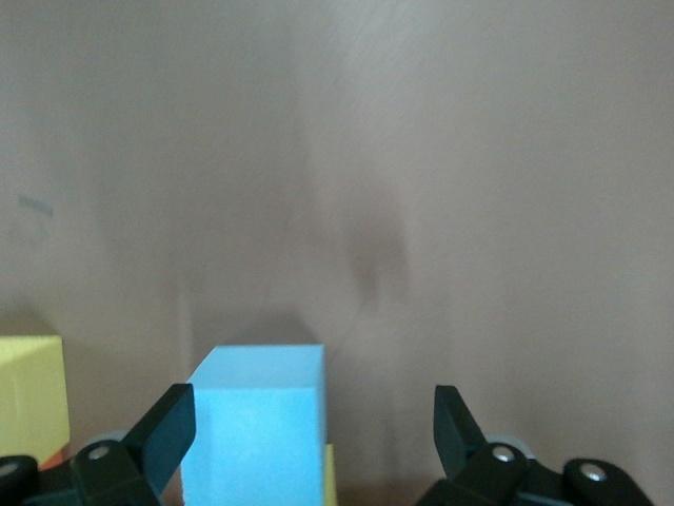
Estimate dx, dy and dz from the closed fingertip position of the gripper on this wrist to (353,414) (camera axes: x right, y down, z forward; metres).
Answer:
(0.018, 0.027, 0.066)

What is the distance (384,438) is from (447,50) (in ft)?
0.70

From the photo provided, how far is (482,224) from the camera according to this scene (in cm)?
22.0

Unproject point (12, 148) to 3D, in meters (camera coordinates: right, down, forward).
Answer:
(-0.176, -0.058, 0.217)

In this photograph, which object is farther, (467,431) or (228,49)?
(228,49)

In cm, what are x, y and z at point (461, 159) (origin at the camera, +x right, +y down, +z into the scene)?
(6.5, -5.2, 21.7)

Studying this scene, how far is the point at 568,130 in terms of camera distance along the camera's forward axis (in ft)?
0.71

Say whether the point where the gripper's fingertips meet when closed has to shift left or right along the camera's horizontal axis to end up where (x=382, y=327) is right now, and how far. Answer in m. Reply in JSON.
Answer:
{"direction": "right", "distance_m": 0.034}

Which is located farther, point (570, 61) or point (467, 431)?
point (570, 61)

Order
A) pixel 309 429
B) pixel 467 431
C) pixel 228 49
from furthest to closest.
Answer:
pixel 228 49
pixel 309 429
pixel 467 431

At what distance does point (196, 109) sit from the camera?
21.5 cm

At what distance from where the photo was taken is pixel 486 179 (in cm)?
21.8

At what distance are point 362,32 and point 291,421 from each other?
191 mm

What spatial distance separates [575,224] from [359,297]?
0.12 meters

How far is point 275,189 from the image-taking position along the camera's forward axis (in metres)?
0.22

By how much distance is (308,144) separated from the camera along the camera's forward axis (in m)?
0.22

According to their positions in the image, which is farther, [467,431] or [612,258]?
[612,258]

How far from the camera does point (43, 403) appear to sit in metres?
0.21

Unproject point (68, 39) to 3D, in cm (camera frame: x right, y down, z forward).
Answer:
(-14.2, -11.4, 21.1)

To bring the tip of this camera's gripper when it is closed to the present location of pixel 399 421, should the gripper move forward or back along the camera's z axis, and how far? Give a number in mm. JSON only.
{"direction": "forward", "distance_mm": 66}

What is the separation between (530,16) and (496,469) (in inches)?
8.60

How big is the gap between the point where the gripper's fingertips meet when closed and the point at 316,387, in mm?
11

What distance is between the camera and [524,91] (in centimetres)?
21.4

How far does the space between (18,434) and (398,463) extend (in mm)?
195

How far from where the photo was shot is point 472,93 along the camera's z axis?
8.44 inches

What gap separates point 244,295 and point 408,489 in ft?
0.48

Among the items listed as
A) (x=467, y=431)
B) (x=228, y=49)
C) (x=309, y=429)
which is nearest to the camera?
(x=467, y=431)
